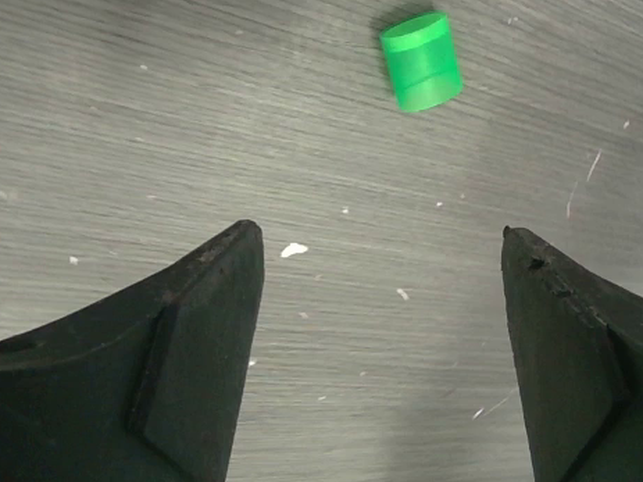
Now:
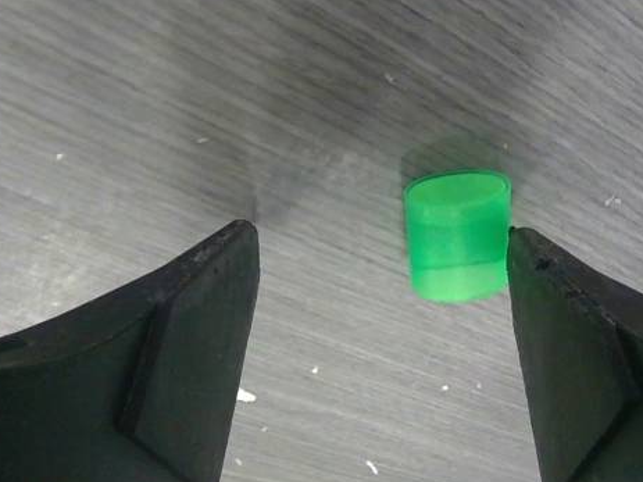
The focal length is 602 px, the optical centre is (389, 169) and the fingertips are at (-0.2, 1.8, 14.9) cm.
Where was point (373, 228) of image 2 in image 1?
[363, 77]
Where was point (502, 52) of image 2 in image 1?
out of view
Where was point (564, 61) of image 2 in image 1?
out of view
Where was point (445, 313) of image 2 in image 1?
[425, 136]
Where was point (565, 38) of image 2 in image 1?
out of view
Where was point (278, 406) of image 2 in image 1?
[325, 251]
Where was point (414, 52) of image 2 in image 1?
out of view
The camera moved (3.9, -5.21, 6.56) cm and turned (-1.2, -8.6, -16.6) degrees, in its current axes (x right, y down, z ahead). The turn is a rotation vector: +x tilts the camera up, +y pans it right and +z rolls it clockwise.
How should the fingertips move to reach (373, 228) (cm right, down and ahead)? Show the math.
Match in image 1: (363, 77)
Lens distortion: small
Corrected for the turn = (363, 77) rotated by (1.2, 8.6, 16.6) degrees = (482, 73)
Shift in y = 73 - 228 = -155 px
Pixels from centre = 73 - 169 = -96 px
Depth = (focal length × move down - pixels from centre × move ahead) / shift = (602 × (-5.21) - (-96) × 6.56) / (-155) = (-3136.42 - (-629.76)) / (-155) = -2506.66 / (-155) = 16.2 cm
Right of the camera = (x - centre x) × depth / focal length = (373 - 389) × 16.2 / 602 = -0.4 cm
Down from the camera = (y - centre y) × depth / focal length = (228 - 169) × 16.2 / 602 = 1.6 cm
From the fingertips = (right, down, depth) - fingertips = (-0.4, 1.6, 16.2) - (-0.2, 1.8, 14.9) = (-0.2, -0.2, 1.3) cm
Is that point where the fingertips would close? maybe
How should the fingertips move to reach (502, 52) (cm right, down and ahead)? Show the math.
Match in image 1: out of view, so can't triangulate
Depth ≈ 13.5 cm
Right of the camera = (x - centre x) × depth / focal length = (502 - 389) × 13.5 / 602 = 2.5 cm
Down from the camera = (y - centre y) × depth / focal length = (52 - 169) × 13.5 / 602 = -2.6 cm
From the fingertips = (right, down, depth) - fingertips = (2.5, -2.6, 13.5) - (-0.2, 1.8, 14.9) = (2.7, -4.4, -1.4) cm
Is that point where the fingertips would close? no
